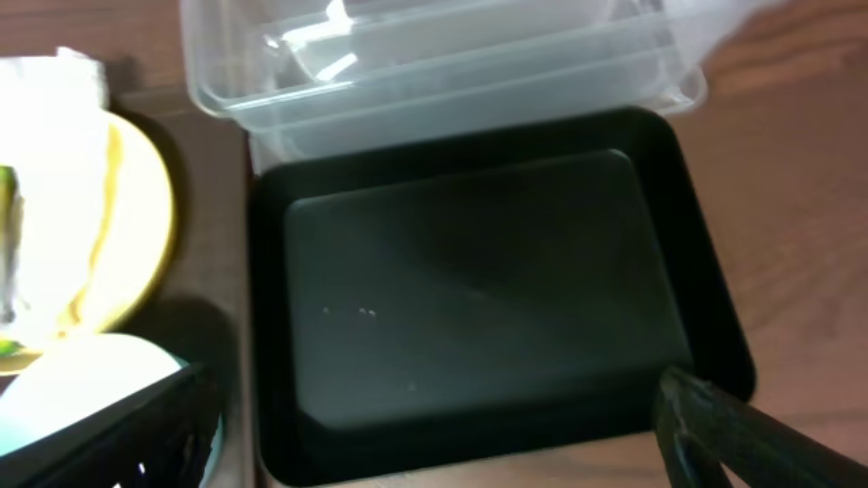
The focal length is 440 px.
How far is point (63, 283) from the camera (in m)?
0.290
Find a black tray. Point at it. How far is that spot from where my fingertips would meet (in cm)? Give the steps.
Where the fingertips would meet: at (428, 403), depth ≈ 9.5 cm
Black tray: at (490, 286), depth ≈ 28.9 cm
Forward = object depth - fingertip depth = 28.9 - 9.5 = 19.4 cm
Right of the fingertips ≈ 4.0 cm
Down from the fingertips ≈ -0.5 cm
Total distance = √(forward² + right² + down²) = √(19.4² + 4.0² + (-0.5)²) = 19.8 cm
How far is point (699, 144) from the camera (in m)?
0.314
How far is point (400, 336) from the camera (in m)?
0.283
